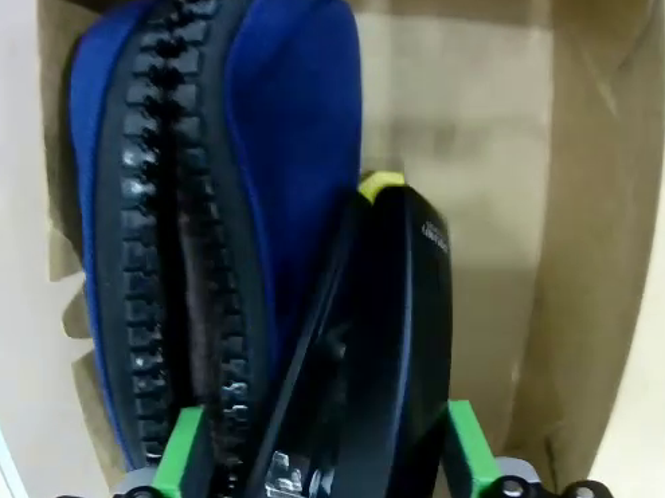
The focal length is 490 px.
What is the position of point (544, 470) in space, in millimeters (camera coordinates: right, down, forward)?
(99, 101, 195)

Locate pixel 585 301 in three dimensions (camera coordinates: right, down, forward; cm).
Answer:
(9.8, 1.9, 17.1)

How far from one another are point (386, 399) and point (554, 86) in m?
0.154

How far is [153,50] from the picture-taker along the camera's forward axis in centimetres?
11.1

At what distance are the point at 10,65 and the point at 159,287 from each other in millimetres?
170

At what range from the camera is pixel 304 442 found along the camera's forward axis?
13.0cm

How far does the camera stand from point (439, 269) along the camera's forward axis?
0.491 ft

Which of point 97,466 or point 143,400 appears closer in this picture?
point 143,400

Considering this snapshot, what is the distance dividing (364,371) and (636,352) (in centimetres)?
8.9

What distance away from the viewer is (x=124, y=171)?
111mm

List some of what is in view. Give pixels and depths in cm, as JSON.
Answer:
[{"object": "stapler", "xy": [379, 355], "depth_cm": 12.9}, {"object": "pouch", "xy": [293, 126], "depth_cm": 13.8}]

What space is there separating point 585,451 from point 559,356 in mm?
46

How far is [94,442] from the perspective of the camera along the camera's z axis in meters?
0.154

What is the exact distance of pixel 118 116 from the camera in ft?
0.361

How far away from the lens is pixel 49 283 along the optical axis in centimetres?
22.5

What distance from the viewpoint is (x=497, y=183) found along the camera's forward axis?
206 millimetres

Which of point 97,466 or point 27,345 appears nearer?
point 27,345

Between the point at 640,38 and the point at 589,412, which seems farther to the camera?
the point at 589,412
